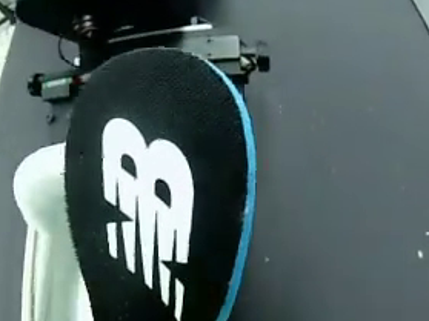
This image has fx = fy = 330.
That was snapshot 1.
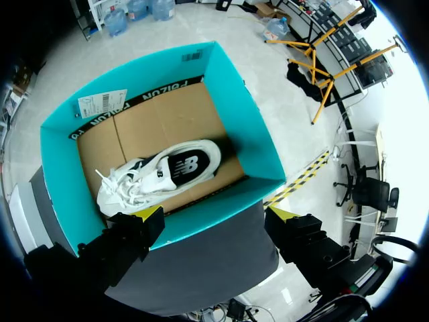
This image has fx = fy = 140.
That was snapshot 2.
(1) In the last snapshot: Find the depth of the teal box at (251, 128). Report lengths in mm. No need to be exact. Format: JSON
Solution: {"value_mm": 239}
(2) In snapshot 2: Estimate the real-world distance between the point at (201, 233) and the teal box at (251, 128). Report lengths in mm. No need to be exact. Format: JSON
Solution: {"value_mm": 273}
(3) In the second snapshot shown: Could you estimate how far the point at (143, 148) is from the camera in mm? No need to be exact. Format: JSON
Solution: {"value_mm": 301}
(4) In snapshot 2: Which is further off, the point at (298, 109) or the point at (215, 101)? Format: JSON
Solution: {"value": "point at (298, 109)"}
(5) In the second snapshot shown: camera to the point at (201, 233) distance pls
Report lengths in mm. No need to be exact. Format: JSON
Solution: {"value_mm": 319}
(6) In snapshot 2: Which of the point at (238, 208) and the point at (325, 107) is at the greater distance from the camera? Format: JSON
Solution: {"value": "point at (325, 107)"}
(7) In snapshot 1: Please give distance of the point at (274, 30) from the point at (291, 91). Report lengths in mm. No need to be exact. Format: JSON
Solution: {"value_mm": 58}
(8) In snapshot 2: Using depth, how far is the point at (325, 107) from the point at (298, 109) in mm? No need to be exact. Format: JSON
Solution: {"value_mm": 739}
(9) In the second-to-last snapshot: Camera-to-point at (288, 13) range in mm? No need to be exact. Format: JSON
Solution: {"value_mm": 242}
